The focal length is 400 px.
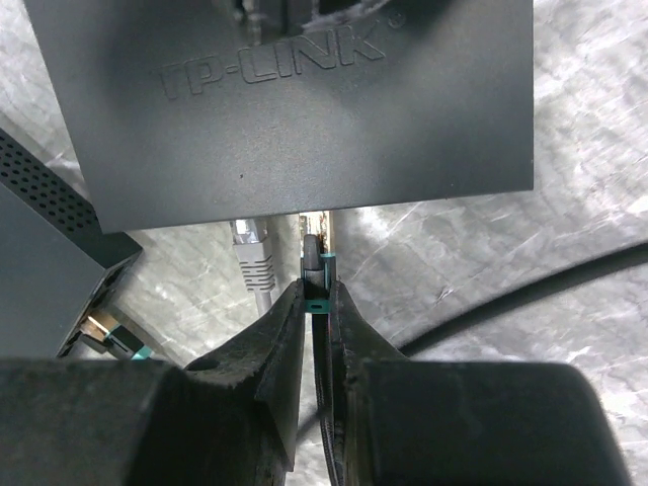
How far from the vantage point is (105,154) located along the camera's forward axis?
0.131 m

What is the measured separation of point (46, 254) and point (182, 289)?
0.058 metres

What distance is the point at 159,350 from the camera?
0.207 m

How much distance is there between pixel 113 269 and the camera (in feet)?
0.569

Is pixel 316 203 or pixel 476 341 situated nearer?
pixel 316 203

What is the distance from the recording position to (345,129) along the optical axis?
0.391 ft

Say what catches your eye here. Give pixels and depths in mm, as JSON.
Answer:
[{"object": "plug", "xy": [314, 253], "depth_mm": 138}, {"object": "switch", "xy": [304, 122], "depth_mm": 120}]

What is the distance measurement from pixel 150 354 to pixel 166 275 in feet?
0.165

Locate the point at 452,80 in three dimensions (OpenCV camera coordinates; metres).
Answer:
(0.034, -0.046, 0.113)

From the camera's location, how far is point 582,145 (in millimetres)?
135

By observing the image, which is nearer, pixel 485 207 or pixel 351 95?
pixel 351 95

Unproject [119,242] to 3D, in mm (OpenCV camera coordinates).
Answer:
(-96, 1, 180)

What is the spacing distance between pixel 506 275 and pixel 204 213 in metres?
0.115

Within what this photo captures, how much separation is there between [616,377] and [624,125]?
0.099 meters

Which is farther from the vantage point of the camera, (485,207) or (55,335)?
(55,335)

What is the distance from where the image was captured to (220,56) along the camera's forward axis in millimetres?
118

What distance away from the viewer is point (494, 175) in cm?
11.7

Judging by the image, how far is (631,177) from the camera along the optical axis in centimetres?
13.5
